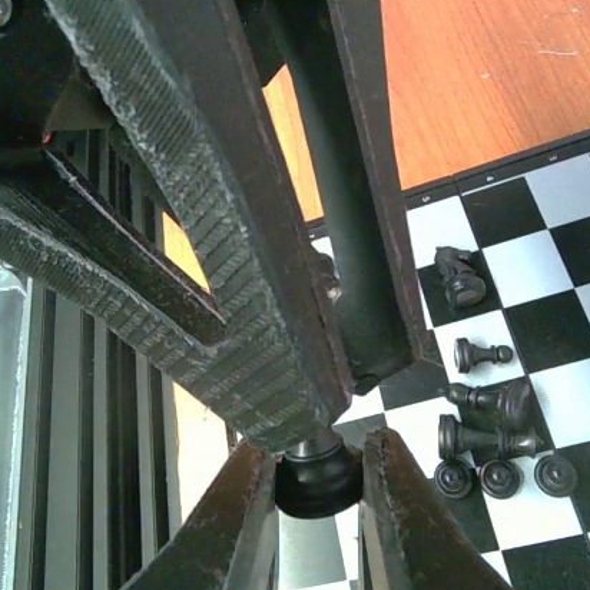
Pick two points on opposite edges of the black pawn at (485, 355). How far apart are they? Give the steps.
True span: about 2.5 cm
Edge pixels: (454, 355), (511, 355)
Span in the image = 511 - 454 = 57 px
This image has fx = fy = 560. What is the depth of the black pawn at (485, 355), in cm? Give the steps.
Depth = focal length * true span / span in the image = 560 * 2.5 / 57 = 24.6 cm
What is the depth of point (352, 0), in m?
0.083
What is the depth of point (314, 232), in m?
0.302
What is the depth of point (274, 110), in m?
0.365
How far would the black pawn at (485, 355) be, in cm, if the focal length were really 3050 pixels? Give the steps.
Depth = focal length * true span / span in the image = 3050 * 2.5 / 57 = 133.8 cm
